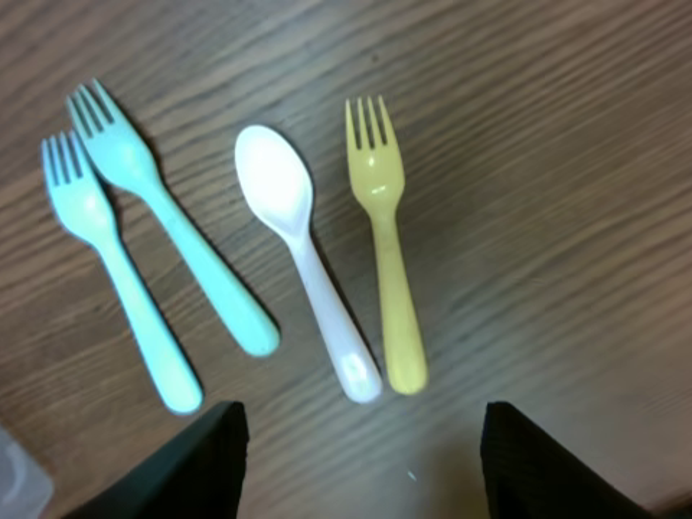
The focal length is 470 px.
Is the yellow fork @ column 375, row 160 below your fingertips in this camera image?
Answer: no
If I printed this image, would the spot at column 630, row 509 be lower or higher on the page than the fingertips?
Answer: lower
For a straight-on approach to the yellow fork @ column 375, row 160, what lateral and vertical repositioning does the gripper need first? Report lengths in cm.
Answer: 0.8 right and 2.0 up
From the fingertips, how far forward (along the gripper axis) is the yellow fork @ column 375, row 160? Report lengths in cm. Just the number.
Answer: 15.2
